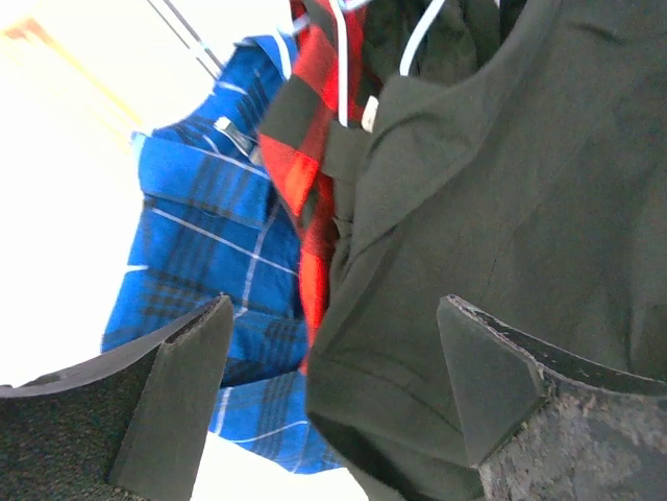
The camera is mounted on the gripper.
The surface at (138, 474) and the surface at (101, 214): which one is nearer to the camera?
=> surface at (138, 474)
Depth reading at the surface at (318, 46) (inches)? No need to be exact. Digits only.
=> 10
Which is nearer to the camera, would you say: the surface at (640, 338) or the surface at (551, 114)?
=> surface at (551, 114)
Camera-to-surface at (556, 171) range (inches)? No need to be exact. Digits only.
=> 11
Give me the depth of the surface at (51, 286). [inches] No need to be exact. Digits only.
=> 21
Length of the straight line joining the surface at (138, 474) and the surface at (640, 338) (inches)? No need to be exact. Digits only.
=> 18
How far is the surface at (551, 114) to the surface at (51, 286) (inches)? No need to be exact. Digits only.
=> 23
